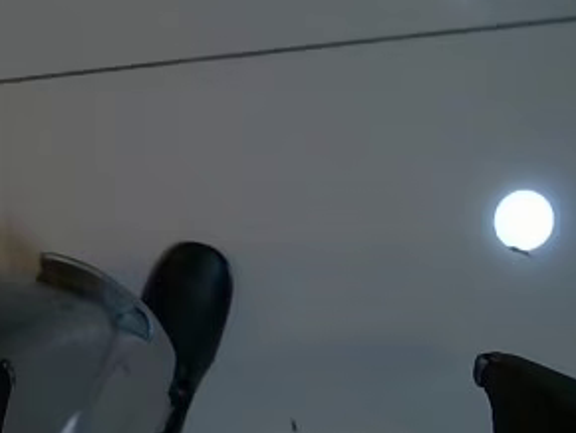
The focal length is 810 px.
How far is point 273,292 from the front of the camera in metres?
0.609

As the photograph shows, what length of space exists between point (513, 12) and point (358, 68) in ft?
0.378

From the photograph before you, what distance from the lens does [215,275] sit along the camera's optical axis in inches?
22.82

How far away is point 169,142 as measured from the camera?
0.600 metres

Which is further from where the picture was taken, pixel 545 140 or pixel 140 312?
pixel 545 140

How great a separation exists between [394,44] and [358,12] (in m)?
0.035

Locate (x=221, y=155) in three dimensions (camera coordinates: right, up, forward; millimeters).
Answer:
(-50, 45, 602)

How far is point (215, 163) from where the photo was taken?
1.976ft

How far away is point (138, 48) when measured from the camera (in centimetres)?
59.8

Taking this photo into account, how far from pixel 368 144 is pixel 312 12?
10.4cm

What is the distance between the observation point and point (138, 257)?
1.972 ft

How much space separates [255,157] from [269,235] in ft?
0.192

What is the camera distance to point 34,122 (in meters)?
0.593

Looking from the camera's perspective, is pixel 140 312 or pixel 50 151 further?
pixel 50 151

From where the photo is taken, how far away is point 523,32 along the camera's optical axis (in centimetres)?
60.6

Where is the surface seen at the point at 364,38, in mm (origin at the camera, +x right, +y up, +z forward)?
(54, 129, 604)

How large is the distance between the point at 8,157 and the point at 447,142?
325mm

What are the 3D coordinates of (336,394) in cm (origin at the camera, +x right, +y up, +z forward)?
(3.5, -13.4, 61.3)

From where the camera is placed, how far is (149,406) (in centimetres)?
40.9

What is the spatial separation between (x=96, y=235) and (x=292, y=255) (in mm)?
149
